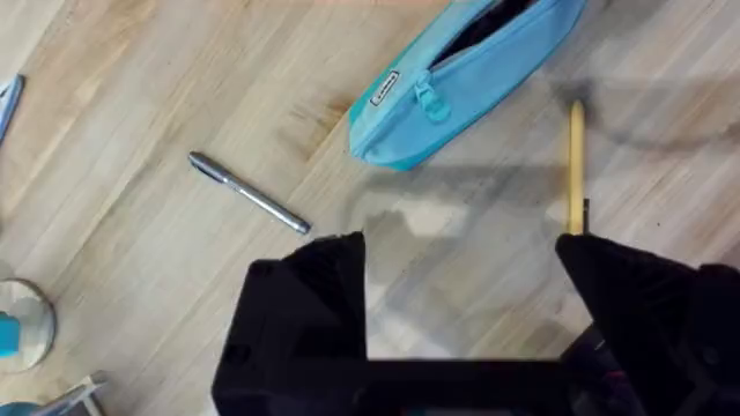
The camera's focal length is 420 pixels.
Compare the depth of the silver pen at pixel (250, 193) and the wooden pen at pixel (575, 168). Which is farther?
the silver pen
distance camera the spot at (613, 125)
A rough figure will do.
357 mm
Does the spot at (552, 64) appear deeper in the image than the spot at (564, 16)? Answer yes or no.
yes
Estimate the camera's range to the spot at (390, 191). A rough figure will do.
392 mm
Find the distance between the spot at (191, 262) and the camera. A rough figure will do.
429 mm
